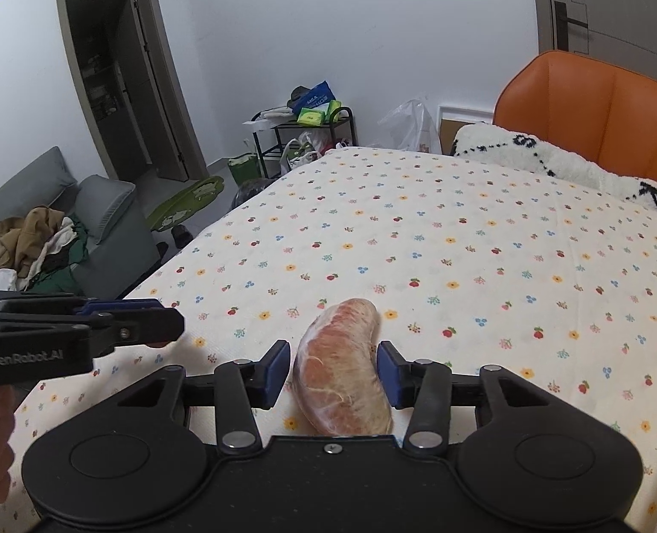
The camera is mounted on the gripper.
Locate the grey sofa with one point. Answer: (106, 238)
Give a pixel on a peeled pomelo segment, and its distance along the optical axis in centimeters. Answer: (343, 370), 12.0 centimeters
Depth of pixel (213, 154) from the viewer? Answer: 249.4 centimeters.
